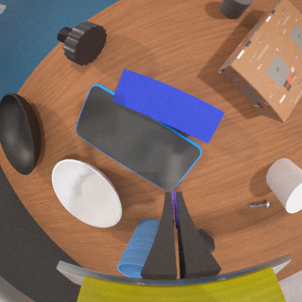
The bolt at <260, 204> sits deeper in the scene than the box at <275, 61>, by 4 inches.
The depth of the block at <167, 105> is 5 inches.
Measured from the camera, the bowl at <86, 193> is 9 inches away.
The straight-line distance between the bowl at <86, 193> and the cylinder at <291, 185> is 11 inches.
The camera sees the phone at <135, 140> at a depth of 7 inches.
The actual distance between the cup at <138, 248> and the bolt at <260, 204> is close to 7 inches.
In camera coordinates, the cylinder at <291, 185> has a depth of 4 inches.
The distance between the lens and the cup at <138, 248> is 6 inches.
